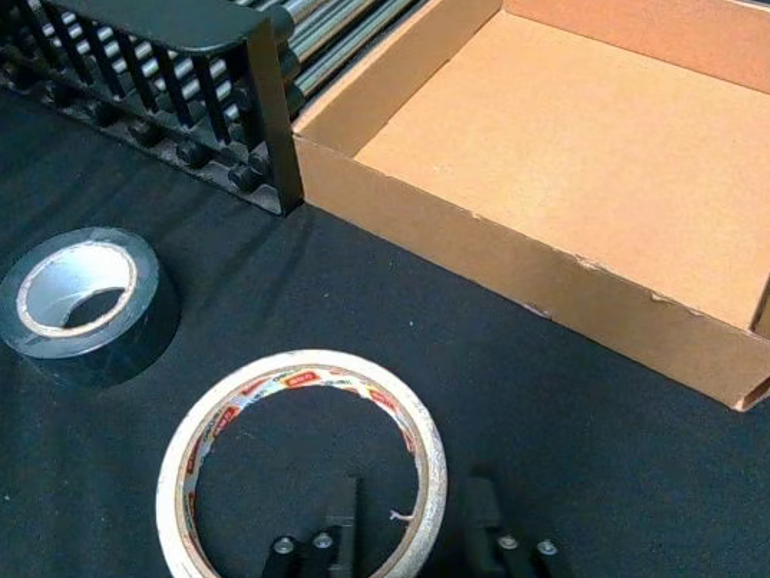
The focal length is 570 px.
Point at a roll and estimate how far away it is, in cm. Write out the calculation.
Location: (88, 264)
Edges: (42, 242), (131, 376)
Size in the image = sqrt((131 - 42)^2 + (376 - 242)^2) = 161 px
Real size ≈ 6.4 cm
Depth = focal length * real size / size in the image = 570 * 6.4 / 161 = 22.7 cm
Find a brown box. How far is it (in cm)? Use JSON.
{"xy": [615, 149], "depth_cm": 27.6}
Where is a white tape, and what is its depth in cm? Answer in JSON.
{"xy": [304, 367], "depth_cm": 20.7}
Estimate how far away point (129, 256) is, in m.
0.21
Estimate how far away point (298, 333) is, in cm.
22.0
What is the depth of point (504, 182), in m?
0.26
